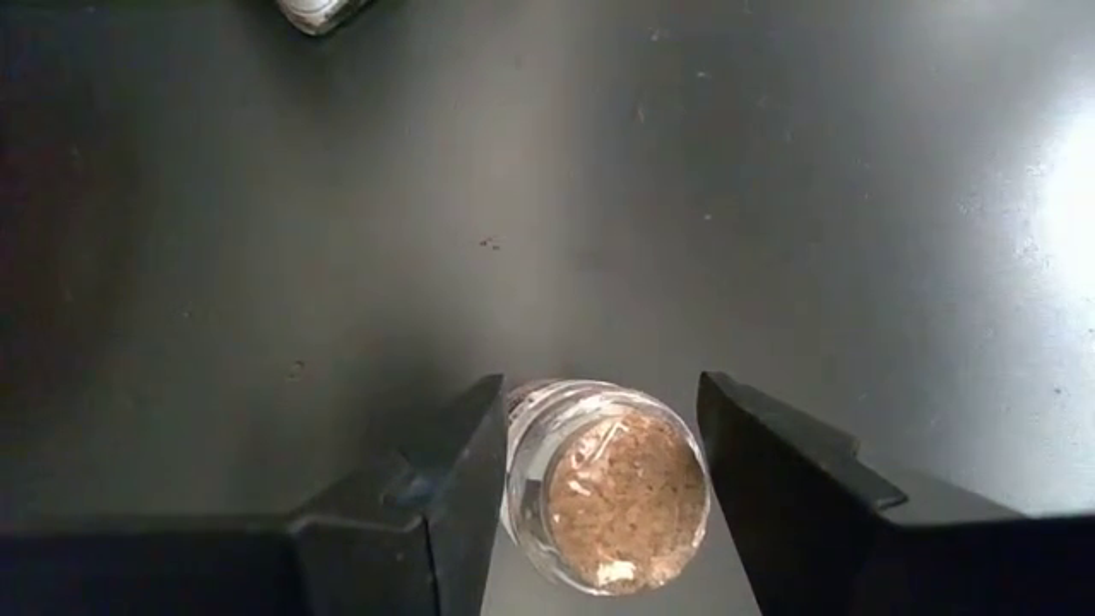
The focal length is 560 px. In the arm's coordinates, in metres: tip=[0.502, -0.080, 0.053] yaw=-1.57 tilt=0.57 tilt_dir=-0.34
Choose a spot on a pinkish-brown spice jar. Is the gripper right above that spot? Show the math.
Pinkish-brown spice jar: pixel (603, 497)
Where the gripper would land: (599, 404)
Error right in the image ≈ -0.003 m
Error up in the image ≈ -0.017 m
Image right, in the arm's axes = (cos(yaw), sin(yaw)) = (cos(-1.57), sin(-1.57)) = (0.001, -1.000)
Image up, in the arm's axes = (-sin(yaw), cos(yaw)) = (1.000, 0.001)
Move = error right × image right + error up × image up = -0.003 × (0.001, -1.000) + (-0.017) × (1.000, 0.001) = (-0.017, 0.003) m
Target = tip + move = (0.502, -0.080) + (-0.017, 0.003) = (0.485, -0.077) m
Length of the move = √((-0.017)² + 0.003²) = 0.017 m
Lined up (within 0.02 m)? 0.017 < 0.02, so yes
